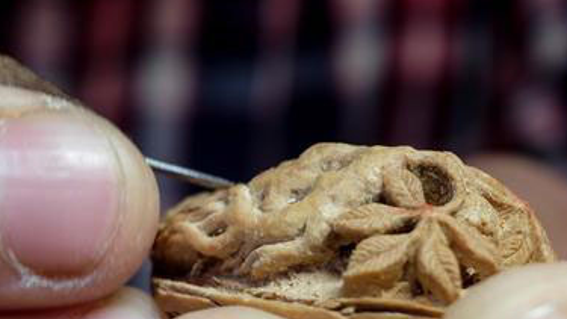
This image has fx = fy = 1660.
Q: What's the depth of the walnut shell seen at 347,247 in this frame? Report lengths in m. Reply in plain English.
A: The walnut shell seen at 347,247 lies at roughly 0.134 m from the camera.
